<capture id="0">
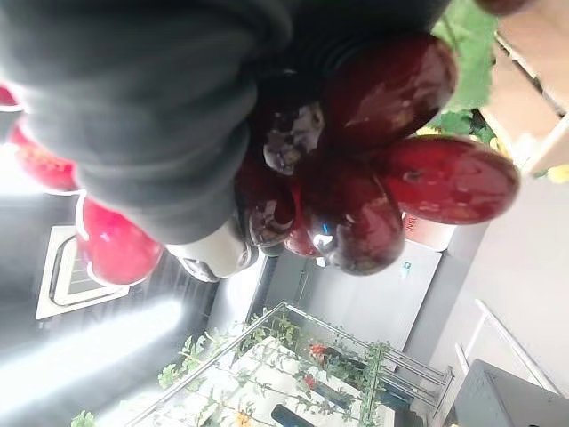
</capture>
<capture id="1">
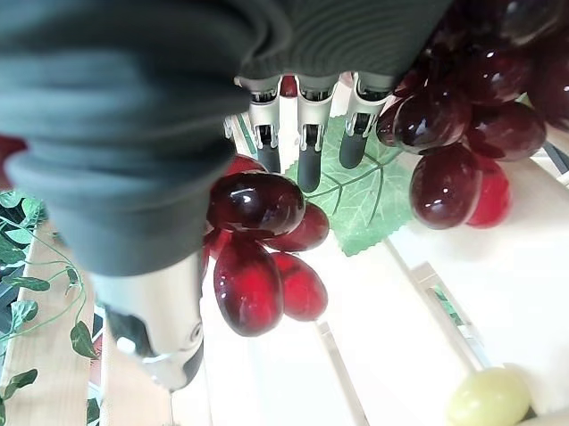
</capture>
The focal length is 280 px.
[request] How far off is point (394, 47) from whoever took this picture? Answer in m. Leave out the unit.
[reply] 0.091
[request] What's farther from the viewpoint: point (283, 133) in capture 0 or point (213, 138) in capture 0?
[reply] point (283, 133) in capture 0
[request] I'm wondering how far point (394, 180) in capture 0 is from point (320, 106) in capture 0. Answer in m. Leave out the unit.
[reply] 0.037
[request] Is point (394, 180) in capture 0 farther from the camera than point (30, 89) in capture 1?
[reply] Yes.
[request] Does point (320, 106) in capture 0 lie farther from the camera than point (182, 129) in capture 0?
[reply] Yes.
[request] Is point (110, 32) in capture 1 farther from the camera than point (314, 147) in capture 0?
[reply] No.
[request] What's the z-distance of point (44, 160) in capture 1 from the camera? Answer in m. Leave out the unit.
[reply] 0.081
